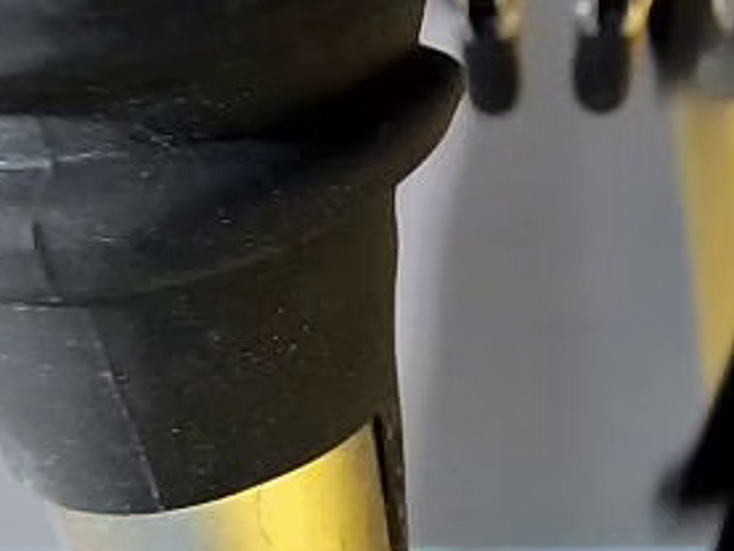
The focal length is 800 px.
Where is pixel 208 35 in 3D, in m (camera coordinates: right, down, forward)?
(-0.010, -0.015, 0.051)

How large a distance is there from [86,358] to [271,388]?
0.047ft

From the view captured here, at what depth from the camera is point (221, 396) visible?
7.0 centimetres

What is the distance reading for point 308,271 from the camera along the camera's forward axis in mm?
66

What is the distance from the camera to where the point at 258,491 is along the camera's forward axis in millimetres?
76

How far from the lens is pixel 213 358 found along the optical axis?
0.222 feet

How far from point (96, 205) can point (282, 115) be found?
1.4cm

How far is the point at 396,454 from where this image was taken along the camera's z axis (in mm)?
87

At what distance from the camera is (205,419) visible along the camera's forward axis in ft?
0.23

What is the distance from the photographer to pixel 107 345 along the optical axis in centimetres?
6.6

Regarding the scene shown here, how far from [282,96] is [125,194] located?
0.01 meters

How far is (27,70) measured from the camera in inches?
2.05

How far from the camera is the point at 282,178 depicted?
2.29 inches

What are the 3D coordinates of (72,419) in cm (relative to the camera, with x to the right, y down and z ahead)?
(-2.3, 1.1, 7.1)

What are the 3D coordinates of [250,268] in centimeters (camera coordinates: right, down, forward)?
(-0.9, -0.1, 6.3)
